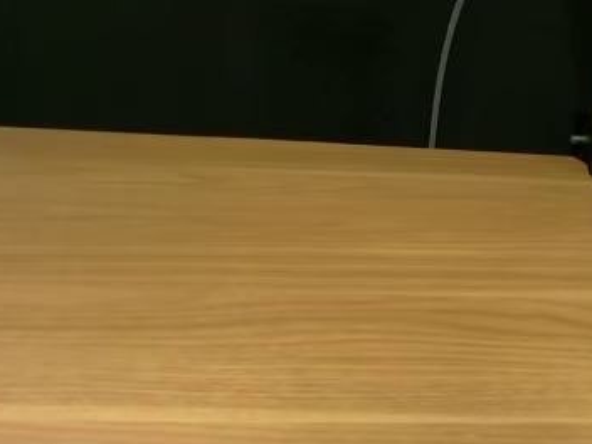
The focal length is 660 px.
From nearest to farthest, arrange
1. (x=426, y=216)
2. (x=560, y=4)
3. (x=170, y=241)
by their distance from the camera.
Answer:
(x=170, y=241)
(x=426, y=216)
(x=560, y=4)

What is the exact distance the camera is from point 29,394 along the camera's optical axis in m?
0.317

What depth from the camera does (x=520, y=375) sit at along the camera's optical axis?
33.0cm

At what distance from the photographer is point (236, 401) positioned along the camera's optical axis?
0.315 m

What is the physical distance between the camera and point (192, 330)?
363 mm

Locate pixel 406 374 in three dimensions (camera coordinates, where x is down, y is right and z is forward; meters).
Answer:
(0.078, 0.057, 0.331)

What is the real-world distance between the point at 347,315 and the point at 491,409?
101 millimetres

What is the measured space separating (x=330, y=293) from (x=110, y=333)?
0.126 m

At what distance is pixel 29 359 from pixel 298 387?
135 millimetres

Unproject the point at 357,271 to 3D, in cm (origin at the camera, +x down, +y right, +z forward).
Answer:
(3.2, 4.0, 42.0)

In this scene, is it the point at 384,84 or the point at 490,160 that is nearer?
the point at 490,160

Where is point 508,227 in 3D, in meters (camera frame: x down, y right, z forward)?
(0.004, 0.159, 0.477)

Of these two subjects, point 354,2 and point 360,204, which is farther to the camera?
point 354,2

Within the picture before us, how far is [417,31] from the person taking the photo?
642 mm

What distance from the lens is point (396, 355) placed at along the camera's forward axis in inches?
13.59

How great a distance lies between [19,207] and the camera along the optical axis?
483mm

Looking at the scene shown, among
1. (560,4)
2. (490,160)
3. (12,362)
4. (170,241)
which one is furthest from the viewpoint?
(560,4)

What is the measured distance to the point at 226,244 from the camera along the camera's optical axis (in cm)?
44.4

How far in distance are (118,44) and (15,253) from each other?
0.299 meters

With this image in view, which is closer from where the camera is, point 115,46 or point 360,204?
point 360,204

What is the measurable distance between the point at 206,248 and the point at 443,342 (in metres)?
0.171

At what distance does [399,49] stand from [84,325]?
1.385 ft

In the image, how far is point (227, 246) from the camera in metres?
0.442
